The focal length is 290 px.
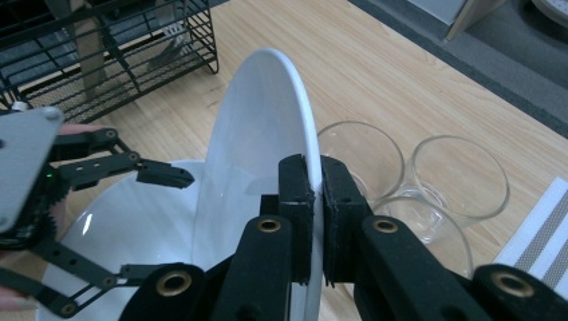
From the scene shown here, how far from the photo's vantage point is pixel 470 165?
24.1 centimetres

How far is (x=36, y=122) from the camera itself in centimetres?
12.8

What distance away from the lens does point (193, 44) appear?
0.394 m

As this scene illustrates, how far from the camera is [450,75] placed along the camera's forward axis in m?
0.398

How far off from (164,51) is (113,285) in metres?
0.248

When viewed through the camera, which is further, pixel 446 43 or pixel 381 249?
pixel 446 43

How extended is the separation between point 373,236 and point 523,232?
0.312 meters

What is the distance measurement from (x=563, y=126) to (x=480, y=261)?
1.293 meters

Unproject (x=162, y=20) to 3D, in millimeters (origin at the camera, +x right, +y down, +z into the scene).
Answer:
(-129, -152, 311)

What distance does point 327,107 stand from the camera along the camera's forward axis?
35.8cm

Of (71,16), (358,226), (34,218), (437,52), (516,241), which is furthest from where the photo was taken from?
(437,52)

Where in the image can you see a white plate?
(257,153)

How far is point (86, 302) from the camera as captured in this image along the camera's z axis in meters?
0.168

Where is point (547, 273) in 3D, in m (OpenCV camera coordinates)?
(0.244, 0.104, 0.266)

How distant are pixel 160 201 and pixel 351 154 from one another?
0.188 metres

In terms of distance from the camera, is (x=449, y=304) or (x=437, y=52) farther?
(x=437, y=52)

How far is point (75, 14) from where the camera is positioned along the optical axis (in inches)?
8.94

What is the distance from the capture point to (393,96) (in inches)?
14.63
